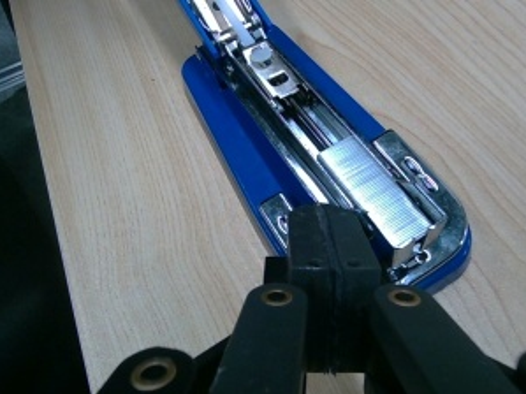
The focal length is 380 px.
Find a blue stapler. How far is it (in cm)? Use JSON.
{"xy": [308, 152], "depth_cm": 11.5}
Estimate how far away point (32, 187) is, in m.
0.23
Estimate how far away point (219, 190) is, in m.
0.15
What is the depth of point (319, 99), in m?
0.12
